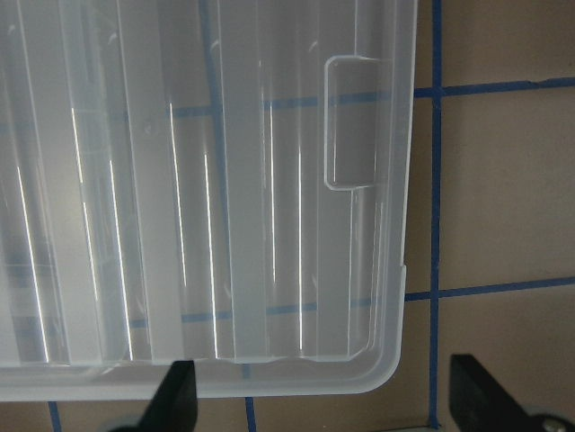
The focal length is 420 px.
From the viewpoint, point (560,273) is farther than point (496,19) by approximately 76 mm.
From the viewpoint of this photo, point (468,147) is 472 mm away.
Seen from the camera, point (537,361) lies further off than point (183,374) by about 410 mm.
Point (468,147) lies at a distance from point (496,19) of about 135 mm.
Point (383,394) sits 543 mm from the camera.
